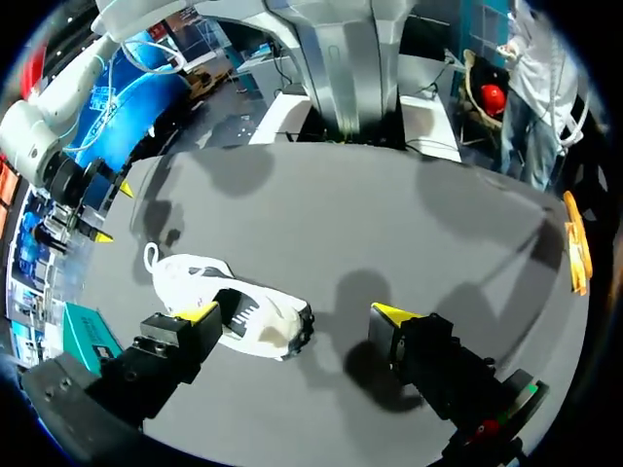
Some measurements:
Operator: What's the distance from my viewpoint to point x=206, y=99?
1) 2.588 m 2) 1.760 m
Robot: 1) 2.588 m
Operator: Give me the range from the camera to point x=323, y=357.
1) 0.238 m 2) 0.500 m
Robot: 1) 0.238 m
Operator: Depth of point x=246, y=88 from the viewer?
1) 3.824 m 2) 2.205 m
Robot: 2) 2.205 m
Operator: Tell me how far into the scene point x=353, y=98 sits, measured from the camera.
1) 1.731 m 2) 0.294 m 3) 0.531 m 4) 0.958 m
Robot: 3) 0.531 m
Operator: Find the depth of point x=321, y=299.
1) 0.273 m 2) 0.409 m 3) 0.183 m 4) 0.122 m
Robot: 1) 0.273 m
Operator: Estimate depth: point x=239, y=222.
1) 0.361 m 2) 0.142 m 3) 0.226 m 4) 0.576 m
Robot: 1) 0.361 m
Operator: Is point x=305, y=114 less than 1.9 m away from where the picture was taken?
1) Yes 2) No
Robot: 1) Yes
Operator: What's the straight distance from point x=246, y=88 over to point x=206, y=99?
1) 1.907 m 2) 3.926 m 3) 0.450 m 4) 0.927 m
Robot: 4) 0.927 m
